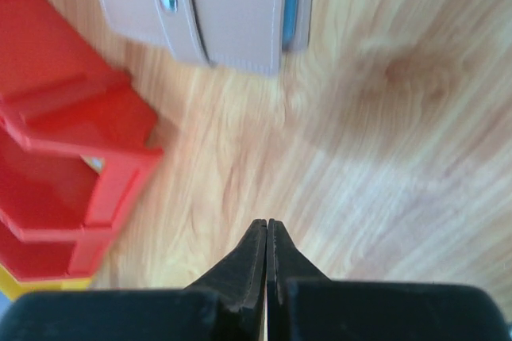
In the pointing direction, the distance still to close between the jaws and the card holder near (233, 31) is 5.6 cm.
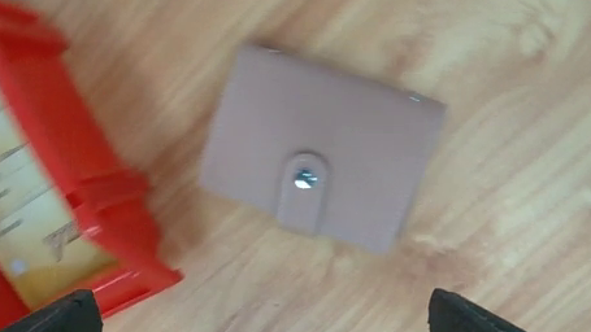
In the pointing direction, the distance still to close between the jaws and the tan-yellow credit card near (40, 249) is 11.9 cm.
